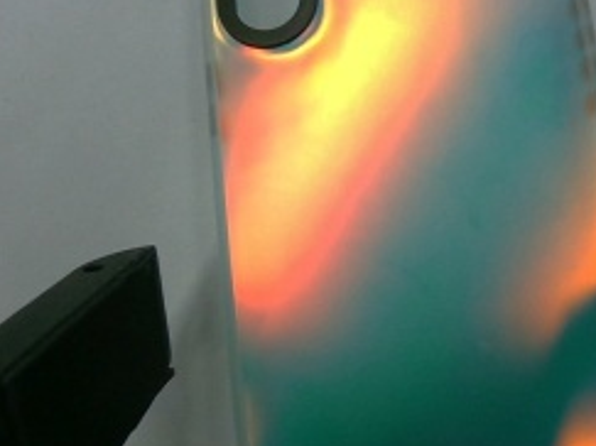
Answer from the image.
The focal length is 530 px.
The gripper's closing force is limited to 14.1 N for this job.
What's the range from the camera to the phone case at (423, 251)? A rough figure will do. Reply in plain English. It's roughly 91 mm from the lens.
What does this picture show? It shows a close-up of a glossy, flat object that looks like a phone in a clear case, lying on a plain grey surface beside a black gripper finger.
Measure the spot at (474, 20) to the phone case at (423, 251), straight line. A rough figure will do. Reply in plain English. Somewhere around 45 mm.
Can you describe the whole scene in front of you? A flat object with a clear edge, like a phone in a transparent case, fills the right side of the view, with glowing yellow, orange and teal colours and a dark ring near the top. It rests on a plain grey surface. A black gripper finger reaches in from the lower left.
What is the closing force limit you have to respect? The closing force limit is 14.1 N.
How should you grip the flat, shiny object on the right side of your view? Gently, by its edges.
